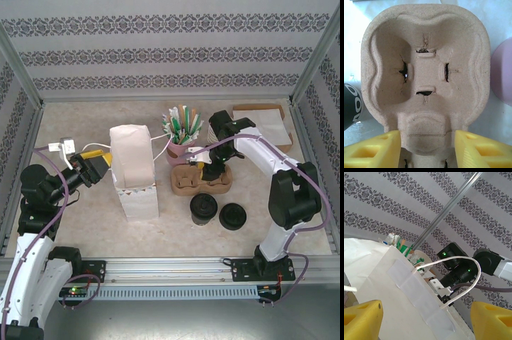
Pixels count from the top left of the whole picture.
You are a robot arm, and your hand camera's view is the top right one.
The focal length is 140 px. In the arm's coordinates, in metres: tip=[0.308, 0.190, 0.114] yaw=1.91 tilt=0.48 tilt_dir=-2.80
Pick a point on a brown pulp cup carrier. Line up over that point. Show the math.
Brown pulp cup carrier: pixel (427, 70)
Where the gripper would land: (427, 129)
Gap right in the image ~ 0.000 m
Gap up in the image ~ 0.053 m
Image right, in the arm's axes = (cos(yaw), sin(yaw)) = (cos(1.91), sin(1.91)) = (-0.333, 0.943)
Image up, in the arm's axes = (-sin(yaw), cos(yaw)) = (-0.943, -0.333)
Move = gap right * image right + gap up * image up = 0.000 * (-0.333, 0.943) + 0.053 * (-0.943, -0.333) = (-0.050, -0.018) m
Goal = tip + move = (0.308, 0.190) + (-0.050, -0.018) = (0.258, 0.172) m
Distance to move = sqrt((-0.050)**2 + (-0.018)**2) = 0.053 m
Lined up already (within 0.02 m)? 0.053 >= 0.02, so no
